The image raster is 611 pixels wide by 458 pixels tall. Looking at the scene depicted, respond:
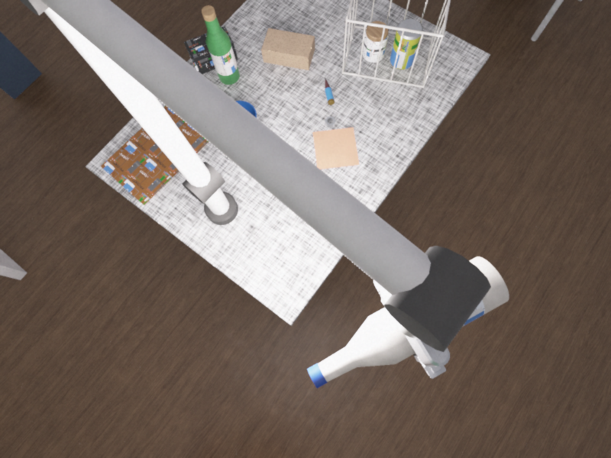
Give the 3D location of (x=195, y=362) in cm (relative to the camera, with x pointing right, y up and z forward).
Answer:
(-46.1, -56.3, 171.5)

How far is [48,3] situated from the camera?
42.8 centimetres

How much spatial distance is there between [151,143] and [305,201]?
2.866ft

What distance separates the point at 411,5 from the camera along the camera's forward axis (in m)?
2.226

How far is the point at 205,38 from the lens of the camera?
1.122 metres

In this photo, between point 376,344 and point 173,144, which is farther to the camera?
point 173,144

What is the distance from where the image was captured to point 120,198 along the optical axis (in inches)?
76.81

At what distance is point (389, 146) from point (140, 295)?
1.306m

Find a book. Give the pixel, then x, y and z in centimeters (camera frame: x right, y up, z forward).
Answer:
(148, 161), at (-41.7, 17.9, 108.3)

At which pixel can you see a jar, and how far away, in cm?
[374,42], 108.5 cm

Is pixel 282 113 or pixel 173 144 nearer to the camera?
pixel 173 144

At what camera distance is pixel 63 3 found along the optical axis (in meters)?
0.414

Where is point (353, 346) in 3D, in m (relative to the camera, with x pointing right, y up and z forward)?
(0.068, -0.168, 0.580)

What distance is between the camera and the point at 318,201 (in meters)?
0.355

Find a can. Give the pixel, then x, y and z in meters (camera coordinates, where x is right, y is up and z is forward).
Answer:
[406,44], at (0.261, 0.476, 1.053)

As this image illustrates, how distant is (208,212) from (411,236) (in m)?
1.103

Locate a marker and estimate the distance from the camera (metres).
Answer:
(328, 93), 1.113 metres

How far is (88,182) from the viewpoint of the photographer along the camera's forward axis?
1.983m

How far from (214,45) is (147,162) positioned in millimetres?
347

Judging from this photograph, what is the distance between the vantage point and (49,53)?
87.50 inches

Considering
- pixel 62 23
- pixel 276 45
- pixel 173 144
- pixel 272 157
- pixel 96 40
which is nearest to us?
pixel 272 157
